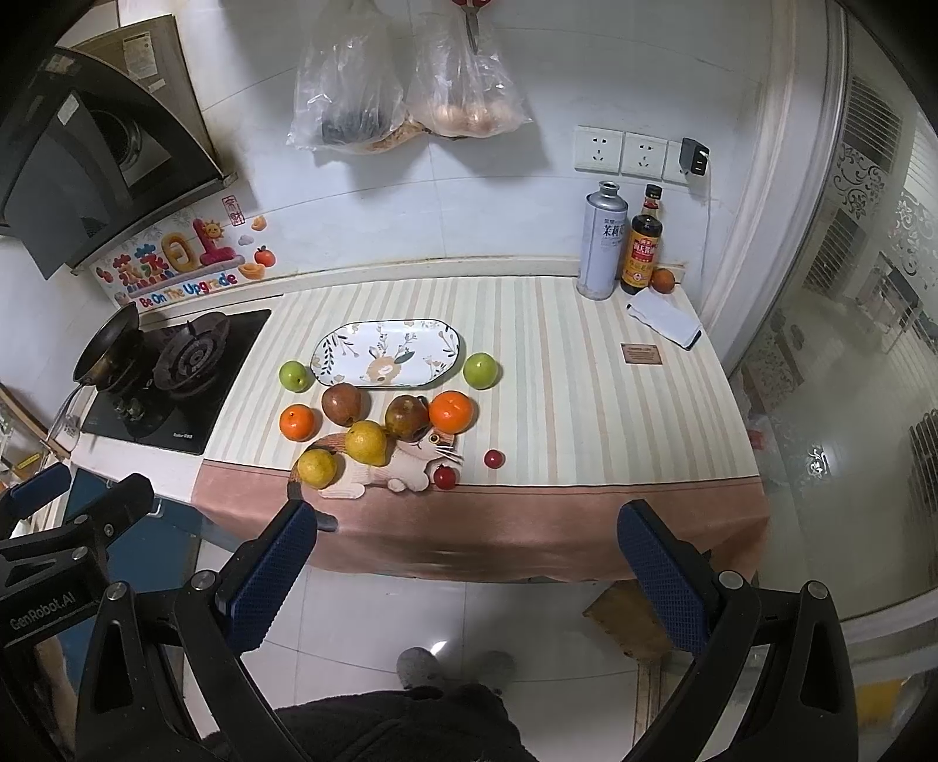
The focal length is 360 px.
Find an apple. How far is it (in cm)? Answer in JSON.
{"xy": [294, 374], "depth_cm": 59.9}
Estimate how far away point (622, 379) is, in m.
0.586
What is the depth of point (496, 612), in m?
1.058
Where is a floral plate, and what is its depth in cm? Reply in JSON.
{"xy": [382, 353], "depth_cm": 65.8}
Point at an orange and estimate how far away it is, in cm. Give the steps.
Position in the image: (451, 408)
Endpoints: (429, 412), (474, 412)
Size in pixels = 474 - 429 = 45 px
True size ≈ 6.7 cm
Depth = focal length * true size / size in pixels = 360 * 6.7 / 45 = 53.6 cm
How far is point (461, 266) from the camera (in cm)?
76.5
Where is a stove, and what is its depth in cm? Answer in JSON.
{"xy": [177, 419], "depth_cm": 61.9}
